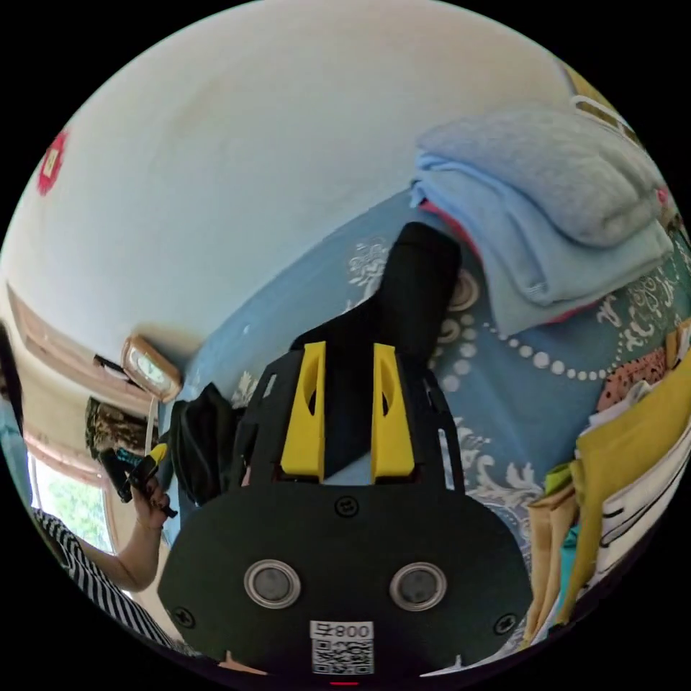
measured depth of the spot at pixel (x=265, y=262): 49.7 centimeters.
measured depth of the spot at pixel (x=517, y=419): 16.3 centimeters.
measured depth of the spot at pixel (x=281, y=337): 38.8 centimeters.
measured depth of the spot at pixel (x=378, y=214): 41.1 centimeters.
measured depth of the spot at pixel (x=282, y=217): 41.2 centimeters.
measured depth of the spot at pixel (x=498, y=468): 15.3 centimeters.
